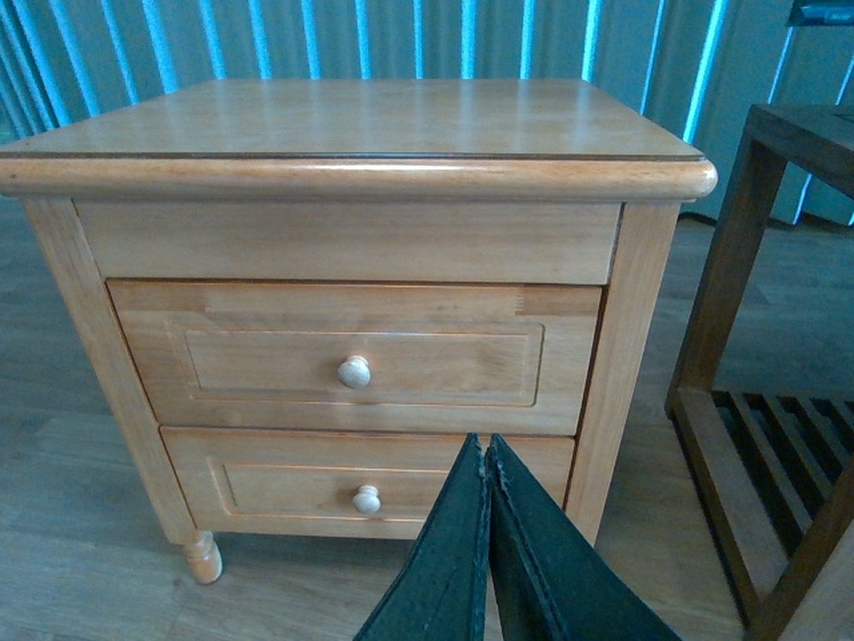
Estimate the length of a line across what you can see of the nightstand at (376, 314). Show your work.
True size ≈ 44.2 cm
Opposite edges: (84, 345), (659, 285)
Size in pixels = √((659 − 84)² + (345 − 285)²) = 578 px
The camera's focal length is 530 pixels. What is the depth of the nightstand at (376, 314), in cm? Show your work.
Depth = focal length × true size ÷ size in pixels = 530 × 44.2 ÷ 578 = 40.5 cm
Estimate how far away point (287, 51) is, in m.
1.528
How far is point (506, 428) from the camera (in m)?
0.450
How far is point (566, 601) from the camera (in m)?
0.061
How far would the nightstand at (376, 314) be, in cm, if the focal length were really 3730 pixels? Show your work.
Depth = focal length × true size ÷ size in pixels = 3730 × 44.2 ÷ 578 = 285.2 cm
